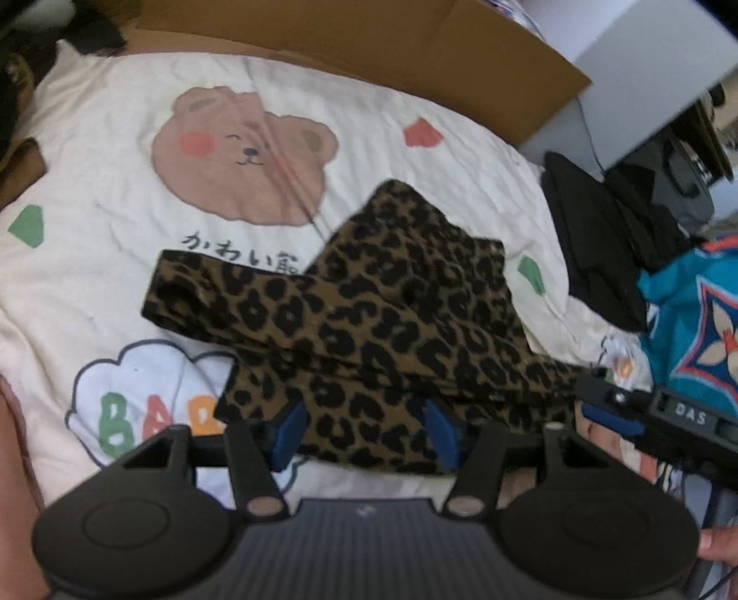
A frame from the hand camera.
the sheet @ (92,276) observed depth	19.3 cm
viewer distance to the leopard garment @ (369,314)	23.1 cm
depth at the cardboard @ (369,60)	42.8 cm
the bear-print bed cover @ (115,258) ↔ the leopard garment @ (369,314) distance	19.9 cm
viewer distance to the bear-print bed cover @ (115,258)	20.5 cm
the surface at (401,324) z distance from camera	23.5 cm
